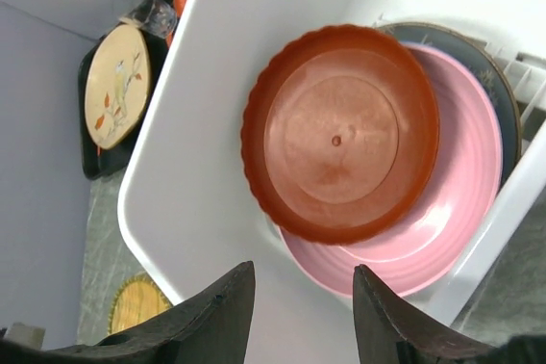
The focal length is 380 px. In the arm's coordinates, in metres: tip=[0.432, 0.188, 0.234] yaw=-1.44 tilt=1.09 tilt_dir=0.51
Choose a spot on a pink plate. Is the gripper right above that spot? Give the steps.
Pink plate: at (410, 255)
Spot straight below the gripper: (431, 267)
Gap right in the image ≈ -0.019 m
Gap up in the image ≈ 0.009 m
Image right, in the arm's axes = (cos(yaw), sin(yaw)) = (cos(-1.44), sin(-1.44)) = (0.130, -0.991)
Image up, in the arm's axes = (-sin(yaw), cos(yaw)) = (0.991, 0.130)
Move = gap right × image right + gap up × image up = -0.019 × (0.130, -0.991) + 0.009 × (0.991, 0.130) = (0.006, 0.020) m
New position = tip + move = (0.432, 0.188) + (0.006, 0.020) = (0.438, 0.208) m
Length of the move = √(0.006² + 0.020²) = 0.021 m
Lined up (within 0.02 m)? 0.021 ≥ 0.02, so no
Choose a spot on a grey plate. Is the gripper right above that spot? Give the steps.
Grey plate: at (445, 39)
Spot straight below the gripper: (431, 267)
Gap right in the image ≈ 0.014 m
Gap up in the image ≈ 0.170 m
Image right, in the arm's axes = (cos(yaw), sin(yaw)) = (cos(-1.44), sin(-1.44)) = (0.130, -0.991)
Image up, in the arm's axes = (-sin(yaw), cos(yaw)) = (0.991, 0.130)
Move = gap right × image right + gap up × image up = 0.014 × (0.130, -0.991) + 0.170 × (0.991, 0.130) = (0.170, 0.008) m
New position = tip + move = (0.432, 0.188) + (0.170, 0.008) = (0.602, 0.196) m
Length of the move = √(0.170² + 0.008²) = 0.170 m
Lined up (within 0.02 m)? 0.170 ≥ 0.02, so no
